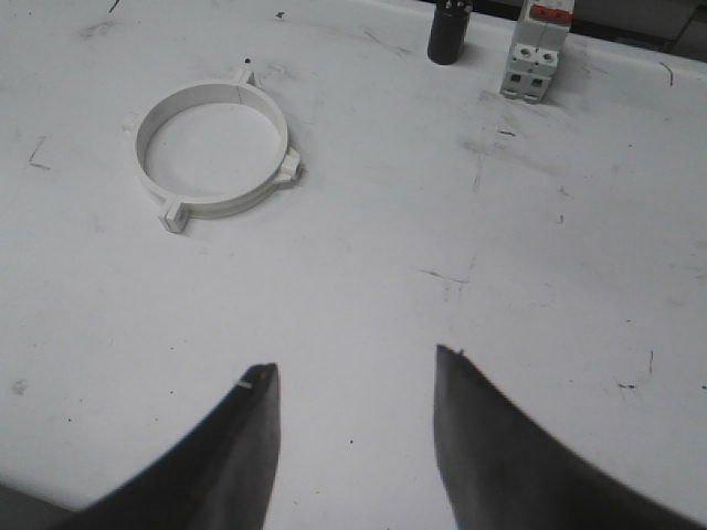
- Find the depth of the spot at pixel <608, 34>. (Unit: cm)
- Estimated at 51.2 cm.
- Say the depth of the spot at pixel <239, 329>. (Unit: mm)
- I'd say 369 mm.
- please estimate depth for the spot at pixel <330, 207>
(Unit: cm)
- The spot at pixel <330, 207> sits about 41.6 cm away.
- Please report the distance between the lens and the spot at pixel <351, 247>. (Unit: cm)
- It's 40.0 cm away.
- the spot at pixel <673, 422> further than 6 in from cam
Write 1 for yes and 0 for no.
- 1
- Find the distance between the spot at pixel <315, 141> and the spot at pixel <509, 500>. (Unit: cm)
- About 39.8 cm.
